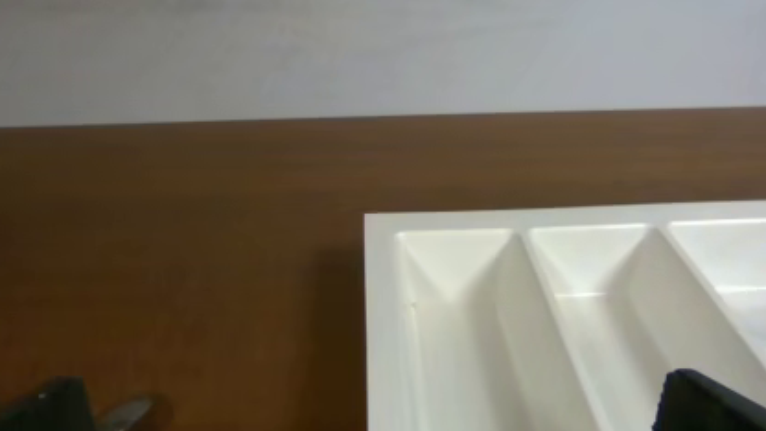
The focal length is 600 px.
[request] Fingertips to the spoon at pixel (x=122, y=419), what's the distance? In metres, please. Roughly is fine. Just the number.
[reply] 0.24
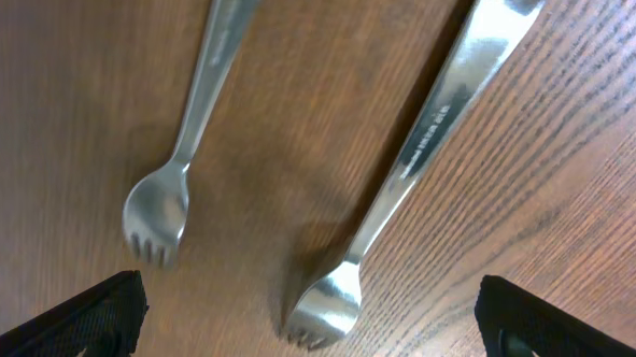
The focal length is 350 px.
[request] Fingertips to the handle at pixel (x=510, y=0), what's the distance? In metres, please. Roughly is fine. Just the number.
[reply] 0.10
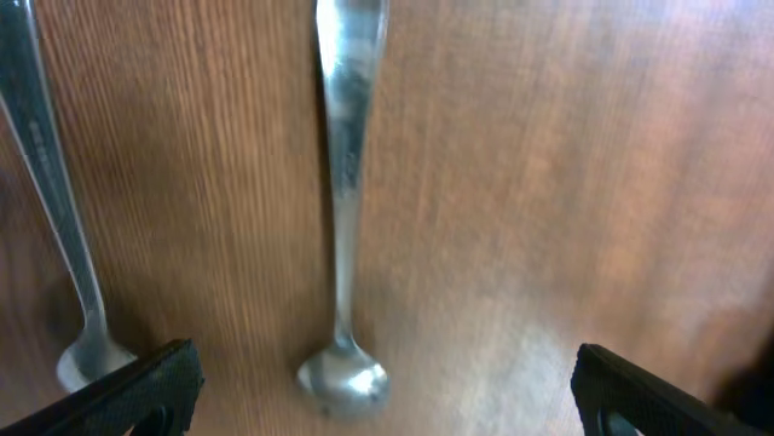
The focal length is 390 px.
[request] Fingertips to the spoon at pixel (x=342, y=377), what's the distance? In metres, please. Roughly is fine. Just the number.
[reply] 0.10
